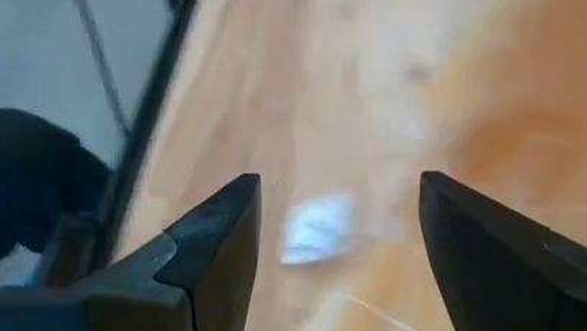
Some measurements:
the label how wide
In millimetres, please.
Around 40mm
Report the depth value at the label. In millimetres, please.
Around 274mm
